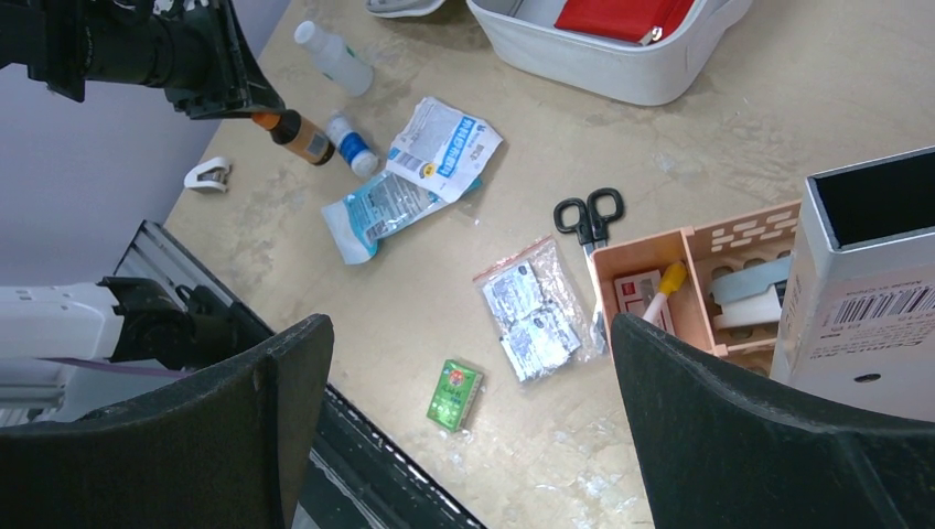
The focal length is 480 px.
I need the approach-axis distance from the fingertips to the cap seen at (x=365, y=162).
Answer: Around 354 millimeters.
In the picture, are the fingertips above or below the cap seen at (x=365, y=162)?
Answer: Below.
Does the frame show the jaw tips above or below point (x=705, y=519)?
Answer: Above.
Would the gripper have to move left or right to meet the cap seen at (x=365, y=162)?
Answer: Left.
